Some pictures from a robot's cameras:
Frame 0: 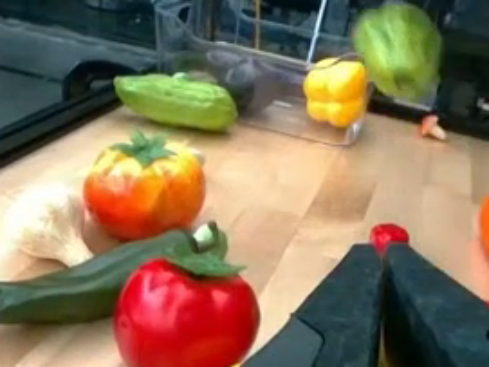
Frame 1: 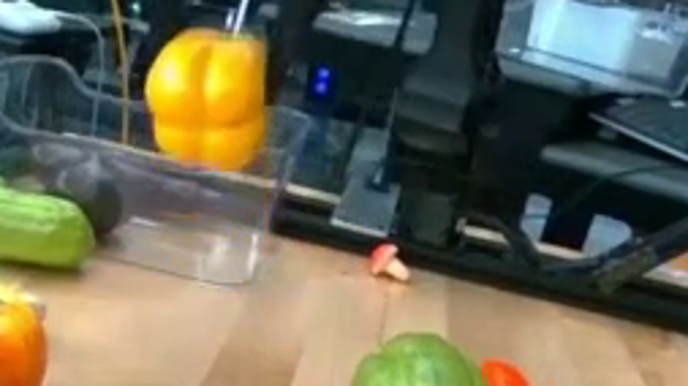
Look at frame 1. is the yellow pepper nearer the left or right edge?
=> left
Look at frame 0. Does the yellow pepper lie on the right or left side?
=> right
